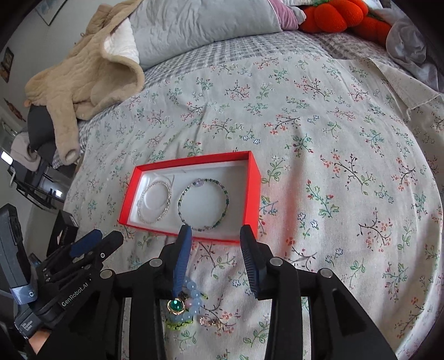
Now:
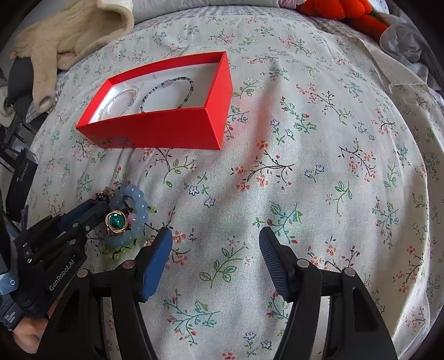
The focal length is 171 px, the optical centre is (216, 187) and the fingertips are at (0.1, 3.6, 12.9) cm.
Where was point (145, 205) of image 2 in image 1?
[199, 293]
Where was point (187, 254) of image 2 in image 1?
[234, 326]
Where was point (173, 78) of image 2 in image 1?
[204, 177]
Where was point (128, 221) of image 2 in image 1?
[186, 305]
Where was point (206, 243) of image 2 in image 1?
[248, 319]
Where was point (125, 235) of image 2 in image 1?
[184, 315]
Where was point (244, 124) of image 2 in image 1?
[274, 218]
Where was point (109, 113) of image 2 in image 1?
[147, 207]
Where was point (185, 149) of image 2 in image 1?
[225, 245]
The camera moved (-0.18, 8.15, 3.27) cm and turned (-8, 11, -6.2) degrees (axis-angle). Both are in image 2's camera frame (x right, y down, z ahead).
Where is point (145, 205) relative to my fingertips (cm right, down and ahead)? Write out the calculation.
Match in image 1: (199, 293)
Lens distortion: too large to triangulate
Depth by eye ≈ 15.2 cm
Right of the camera ≈ -6.8 cm
Down from the camera ≈ 1.7 cm
Offset = (right, down, depth) - fingertips = (-6.8, 1.7, 15.2) - (0.1, 3.6, 12.9) = (-6.9, -1.9, 2.3) cm
Would the fingertips close on that exact spot? no
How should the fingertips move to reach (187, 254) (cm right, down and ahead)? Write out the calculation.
Match in image 1: (234, 326)
Lens distortion: too large to triangulate
Depth by eye ≈ 13.5 cm
Right of the camera ≈ -2.5 cm
Down from the camera ≈ 5.7 cm
Offset = (right, down, depth) - fingertips = (-2.5, 5.7, 13.5) - (0.1, 3.6, 12.9) = (-2.6, 2.1, 0.6) cm
Would the fingertips close on that exact spot? no
